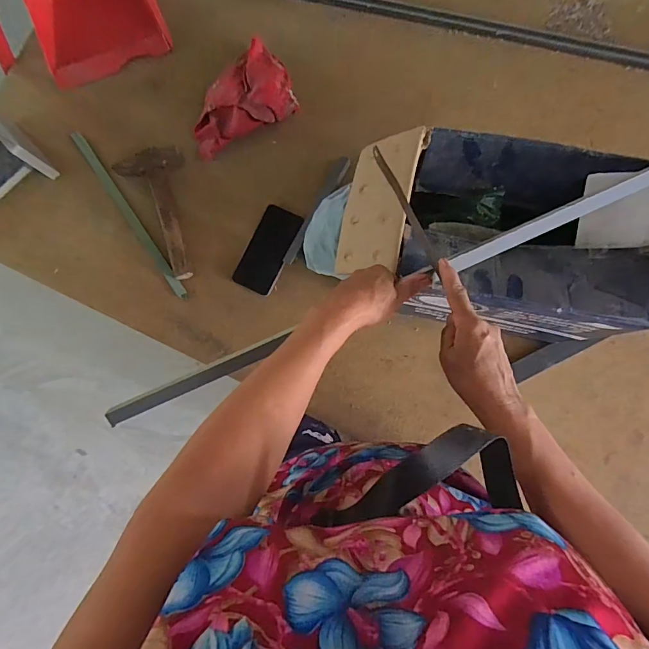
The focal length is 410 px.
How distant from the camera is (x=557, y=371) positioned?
67.9 centimetres

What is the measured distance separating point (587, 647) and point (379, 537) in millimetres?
108

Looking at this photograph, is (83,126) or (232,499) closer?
(232,499)

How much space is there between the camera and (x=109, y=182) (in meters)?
0.739

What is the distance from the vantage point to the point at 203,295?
0.727m

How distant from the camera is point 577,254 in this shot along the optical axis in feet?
1.666

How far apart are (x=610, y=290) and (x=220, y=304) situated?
575 mm

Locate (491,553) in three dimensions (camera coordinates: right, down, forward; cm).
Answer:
(9.1, 12.4, 22.2)

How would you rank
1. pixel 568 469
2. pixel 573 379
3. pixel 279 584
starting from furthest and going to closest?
pixel 573 379, pixel 568 469, pixel 279 584

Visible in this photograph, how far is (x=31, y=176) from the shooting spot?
73.7 centimetres

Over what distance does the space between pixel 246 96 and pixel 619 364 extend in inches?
30.09

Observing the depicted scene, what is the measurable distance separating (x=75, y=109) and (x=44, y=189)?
15.1 cm

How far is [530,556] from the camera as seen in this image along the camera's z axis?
8.55 inches

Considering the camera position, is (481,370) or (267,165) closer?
(481,370)

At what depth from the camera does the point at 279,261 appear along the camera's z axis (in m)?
0.723

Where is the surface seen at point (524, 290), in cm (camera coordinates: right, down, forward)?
(23.7, -4.1, 48.5)

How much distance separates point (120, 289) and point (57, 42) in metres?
0.462

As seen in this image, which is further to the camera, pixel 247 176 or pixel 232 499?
pixel 247 176

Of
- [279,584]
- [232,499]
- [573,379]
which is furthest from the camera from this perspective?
[573,379]

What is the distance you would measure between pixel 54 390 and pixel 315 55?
3.761 feet

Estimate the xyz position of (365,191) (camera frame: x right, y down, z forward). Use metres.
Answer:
(0.054, -0.174, 0.535)

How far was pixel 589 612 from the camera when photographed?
0.647ft

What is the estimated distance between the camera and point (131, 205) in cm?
73.0
